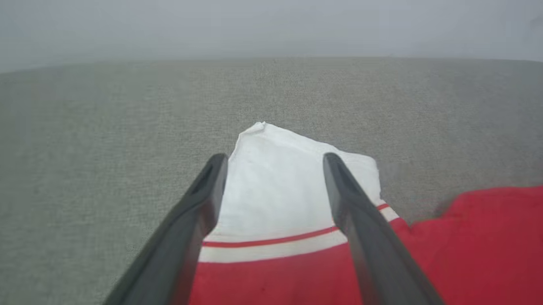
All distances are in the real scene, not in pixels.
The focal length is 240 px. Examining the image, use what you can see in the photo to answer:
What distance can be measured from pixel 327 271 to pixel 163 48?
50.2 centimetres

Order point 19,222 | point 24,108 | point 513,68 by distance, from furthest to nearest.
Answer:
point 513,68 > point 24,108 > point 19,222

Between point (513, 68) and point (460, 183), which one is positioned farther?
point (513, 68)

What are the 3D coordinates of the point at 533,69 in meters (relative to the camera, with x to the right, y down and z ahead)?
(0.459, -0.144, 0.377)

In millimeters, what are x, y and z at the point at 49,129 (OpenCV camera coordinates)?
(-237, -25, 260)

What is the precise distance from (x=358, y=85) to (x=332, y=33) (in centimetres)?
23.5

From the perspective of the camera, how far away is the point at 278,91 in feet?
1.021

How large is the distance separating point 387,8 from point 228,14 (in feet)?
1.049

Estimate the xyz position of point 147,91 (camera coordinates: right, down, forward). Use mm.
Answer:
(-155, -77, 305)

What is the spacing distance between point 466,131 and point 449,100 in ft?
0.197

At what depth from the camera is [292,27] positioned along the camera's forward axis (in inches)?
18.85

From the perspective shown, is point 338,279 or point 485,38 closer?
point 338,279

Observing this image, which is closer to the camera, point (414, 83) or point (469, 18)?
point (414, 83)

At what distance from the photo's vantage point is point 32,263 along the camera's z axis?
0.589 ft

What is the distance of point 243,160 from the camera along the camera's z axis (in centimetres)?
23.3

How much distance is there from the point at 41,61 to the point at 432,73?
73.2 centimetres

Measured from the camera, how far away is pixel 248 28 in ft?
1.551

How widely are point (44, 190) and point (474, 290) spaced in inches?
14.35

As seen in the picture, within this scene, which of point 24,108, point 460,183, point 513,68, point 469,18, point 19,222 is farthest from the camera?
point 469,18

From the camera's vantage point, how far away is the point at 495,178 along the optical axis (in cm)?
23.6

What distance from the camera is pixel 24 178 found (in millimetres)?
222

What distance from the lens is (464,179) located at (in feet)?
0.766

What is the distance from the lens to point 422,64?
0.372 meters
